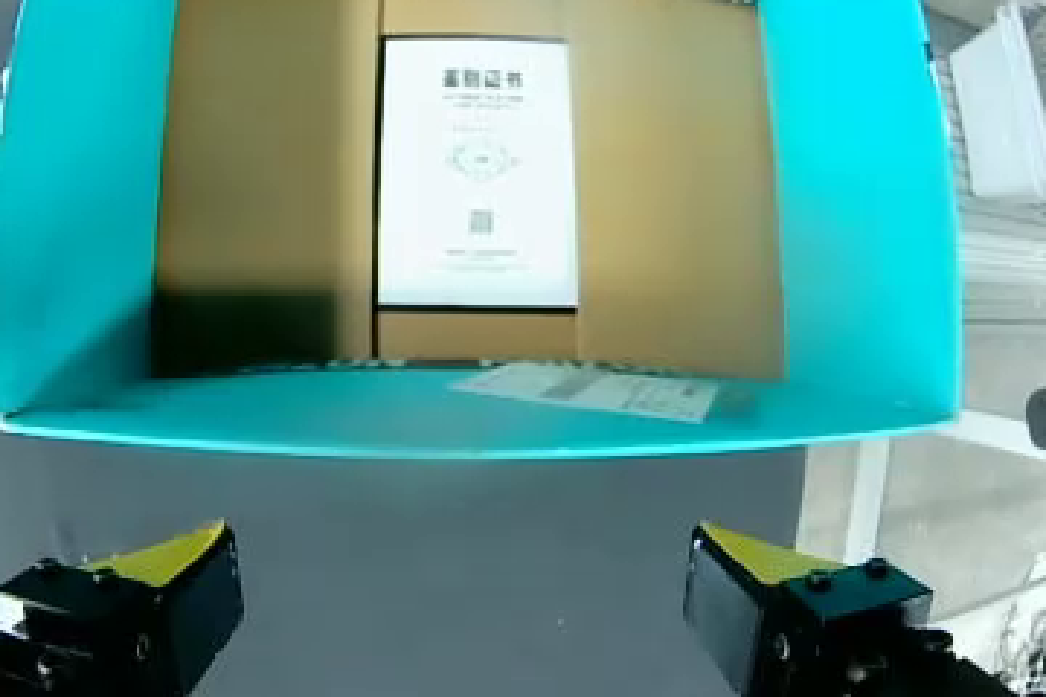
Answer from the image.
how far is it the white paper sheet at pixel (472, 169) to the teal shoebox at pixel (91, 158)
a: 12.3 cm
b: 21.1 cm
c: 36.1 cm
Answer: b
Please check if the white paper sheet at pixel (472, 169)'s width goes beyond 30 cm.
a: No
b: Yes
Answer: a
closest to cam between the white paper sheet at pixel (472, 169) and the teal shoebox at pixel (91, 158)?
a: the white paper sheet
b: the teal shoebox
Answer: b
